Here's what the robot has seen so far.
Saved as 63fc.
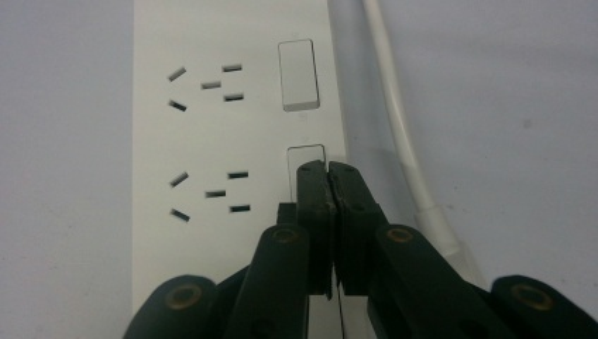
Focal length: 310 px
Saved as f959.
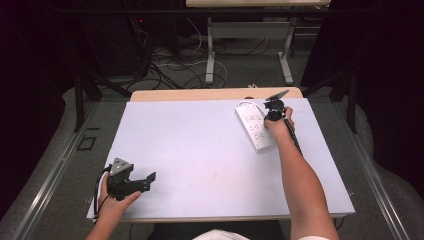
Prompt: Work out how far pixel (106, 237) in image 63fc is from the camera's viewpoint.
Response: From the look of it, pixel (106, 237) in image 63fc is 14.2 centimeters from the camera.

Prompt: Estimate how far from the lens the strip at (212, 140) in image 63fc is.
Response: From where the picture was taken, the strip at (212, 140) in image 63fc is about 11.9 centimeters away.

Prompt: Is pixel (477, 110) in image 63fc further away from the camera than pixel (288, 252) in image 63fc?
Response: yes

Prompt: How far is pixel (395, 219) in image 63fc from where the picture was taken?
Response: The photo places pixel (395, 219) in image 63fc at a depth of 13.0 centimeters.

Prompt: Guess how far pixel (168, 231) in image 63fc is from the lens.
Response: Pixel (168, 231) in image 63fc has a depth from the camera of 11.5 centimeters.

